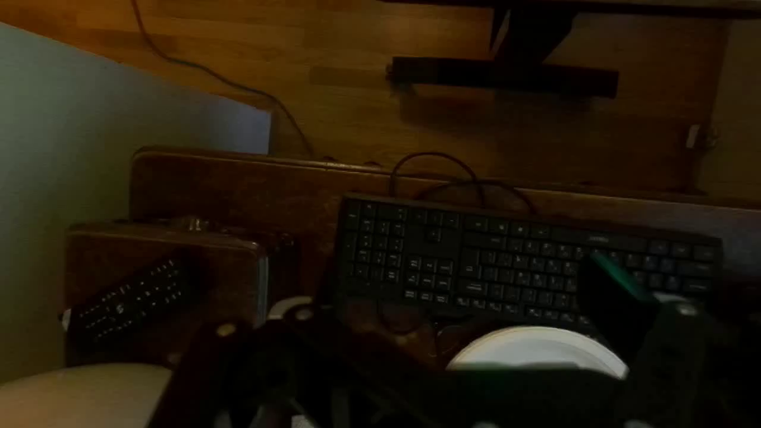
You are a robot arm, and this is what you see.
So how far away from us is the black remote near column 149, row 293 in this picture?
42.9 cm
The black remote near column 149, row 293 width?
4.9 cm
